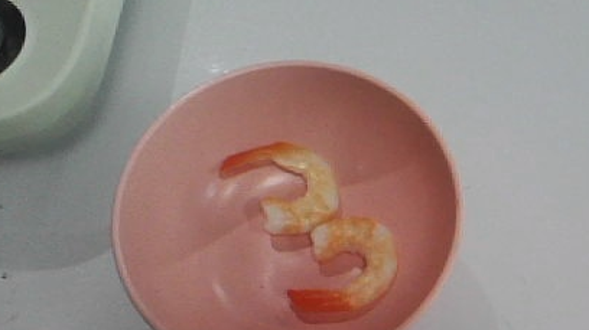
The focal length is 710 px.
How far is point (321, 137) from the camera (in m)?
0.326
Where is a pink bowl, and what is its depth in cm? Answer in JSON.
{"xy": [205, 274], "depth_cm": 31.0}
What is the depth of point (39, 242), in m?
0.334
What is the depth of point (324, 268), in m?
0.318
